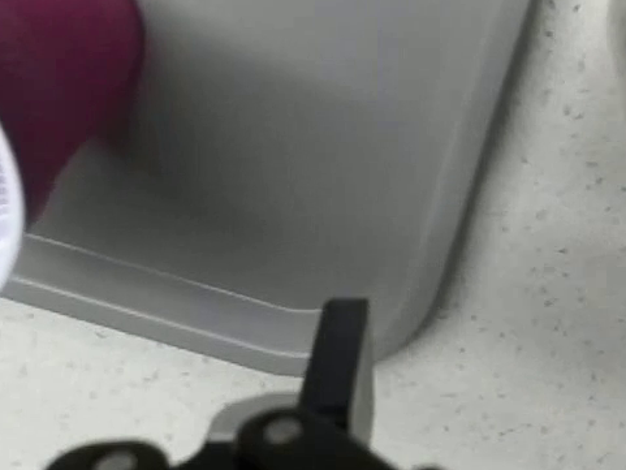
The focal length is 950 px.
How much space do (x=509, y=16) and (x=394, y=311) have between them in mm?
120

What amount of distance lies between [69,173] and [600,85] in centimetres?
19.3

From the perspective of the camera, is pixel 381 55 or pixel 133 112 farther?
pixel 133 112

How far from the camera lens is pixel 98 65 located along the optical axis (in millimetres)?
288

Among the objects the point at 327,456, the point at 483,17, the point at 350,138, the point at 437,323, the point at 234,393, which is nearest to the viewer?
the point at 327,456

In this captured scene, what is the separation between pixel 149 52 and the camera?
0.332 metres

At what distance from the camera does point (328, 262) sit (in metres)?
0.357

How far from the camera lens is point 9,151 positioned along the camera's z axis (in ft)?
0.718

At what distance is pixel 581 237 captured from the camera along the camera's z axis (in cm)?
33.0

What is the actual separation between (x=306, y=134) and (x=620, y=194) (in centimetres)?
11.1

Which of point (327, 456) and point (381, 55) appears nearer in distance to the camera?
point (327, 456)

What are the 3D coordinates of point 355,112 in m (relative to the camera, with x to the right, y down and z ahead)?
(0.015, -0.042, 0.326)

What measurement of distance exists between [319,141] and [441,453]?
0.145 m

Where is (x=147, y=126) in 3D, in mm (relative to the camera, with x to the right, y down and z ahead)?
(-57, -38, 346)

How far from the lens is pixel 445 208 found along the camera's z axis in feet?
1.052

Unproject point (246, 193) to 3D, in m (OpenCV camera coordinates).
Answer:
(-0.023, -0.015, 0.350)

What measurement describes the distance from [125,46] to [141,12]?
0.019 metres

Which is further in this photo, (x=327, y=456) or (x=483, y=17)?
(x=483, y=17)

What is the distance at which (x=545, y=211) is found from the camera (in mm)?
329

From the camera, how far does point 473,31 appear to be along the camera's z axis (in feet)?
0.991

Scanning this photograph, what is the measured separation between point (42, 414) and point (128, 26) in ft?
0.620

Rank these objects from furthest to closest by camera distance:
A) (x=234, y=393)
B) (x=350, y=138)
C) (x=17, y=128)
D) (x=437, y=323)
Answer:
(x=234, y=393) → (x=437, y=323) → (x=350, y=138) → (x=17, y=128)

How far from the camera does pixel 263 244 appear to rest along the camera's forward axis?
35.9 cm
